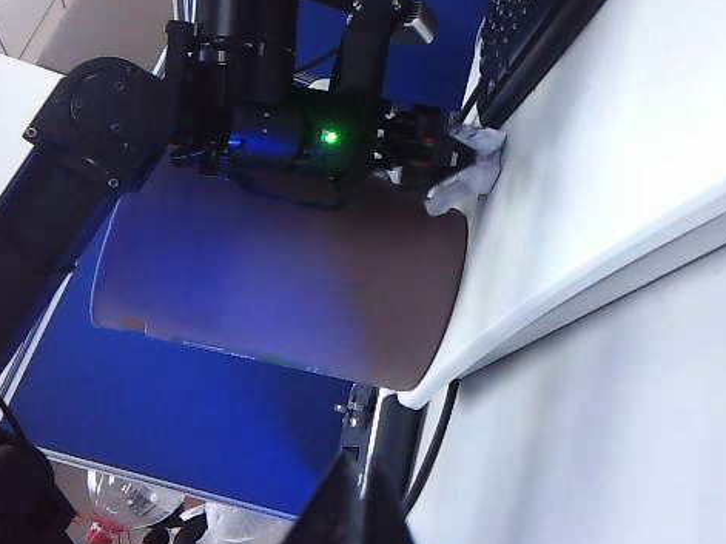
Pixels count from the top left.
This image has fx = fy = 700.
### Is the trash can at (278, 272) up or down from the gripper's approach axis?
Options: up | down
down

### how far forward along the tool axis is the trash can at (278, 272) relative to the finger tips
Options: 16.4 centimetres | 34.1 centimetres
34.1 centimetres

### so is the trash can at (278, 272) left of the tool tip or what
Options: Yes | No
Yes

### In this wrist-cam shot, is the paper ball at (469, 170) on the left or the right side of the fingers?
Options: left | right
right

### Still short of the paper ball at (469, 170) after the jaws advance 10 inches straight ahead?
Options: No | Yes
Yes

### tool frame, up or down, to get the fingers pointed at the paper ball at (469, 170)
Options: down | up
down

